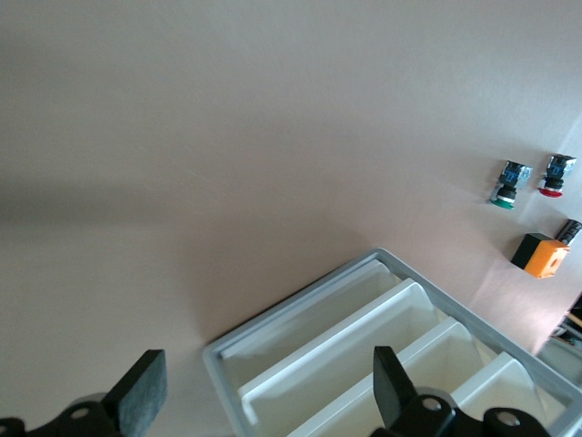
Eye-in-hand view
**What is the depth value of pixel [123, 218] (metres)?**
around 0.320 m

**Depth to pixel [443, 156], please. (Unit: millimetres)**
around 498 mm

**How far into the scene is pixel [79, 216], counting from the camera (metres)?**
around 0.301 m

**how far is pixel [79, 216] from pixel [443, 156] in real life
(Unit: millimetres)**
around 451 mm

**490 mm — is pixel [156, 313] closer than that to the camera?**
yep

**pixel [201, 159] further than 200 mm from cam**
yep

